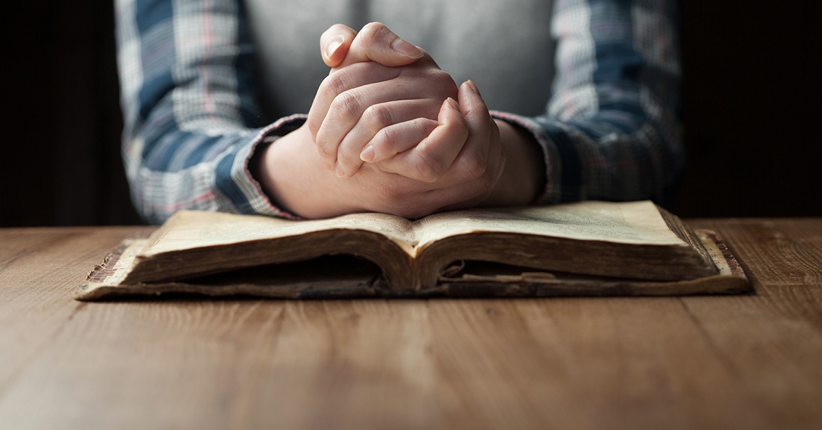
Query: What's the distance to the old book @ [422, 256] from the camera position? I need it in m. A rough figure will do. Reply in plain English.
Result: The camera is 0.53 m from the old book @ [422, 256].
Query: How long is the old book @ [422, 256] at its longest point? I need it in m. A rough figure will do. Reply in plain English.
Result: Roughly 0.32 m.
